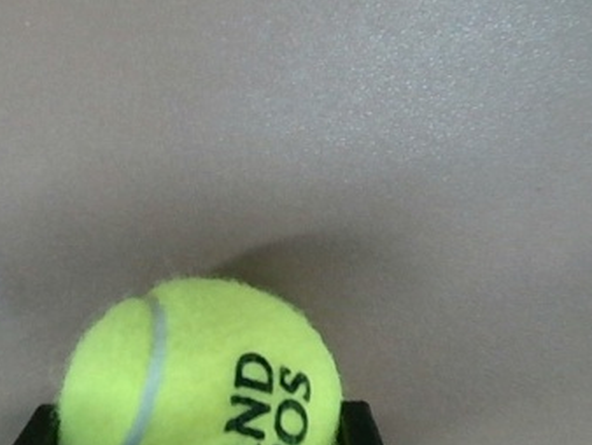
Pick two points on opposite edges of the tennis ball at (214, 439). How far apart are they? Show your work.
Physical size: about 5.8 cm
Edge pixels: (60, 439), (335, 439)
Size in the image = 335 - 60 = 275 px
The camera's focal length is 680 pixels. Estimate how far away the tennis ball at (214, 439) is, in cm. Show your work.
Distance = focal length * physical size / size in the image = 680 * 5.8 / 275 = 14.3 cm
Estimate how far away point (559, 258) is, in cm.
17.6
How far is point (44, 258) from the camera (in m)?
0.186
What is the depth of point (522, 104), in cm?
17.5
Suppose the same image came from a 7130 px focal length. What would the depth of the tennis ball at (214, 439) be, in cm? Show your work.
Distance = focal length * physical size / size in the image = 7130 * 5.8 / 275 = 150.4 cm
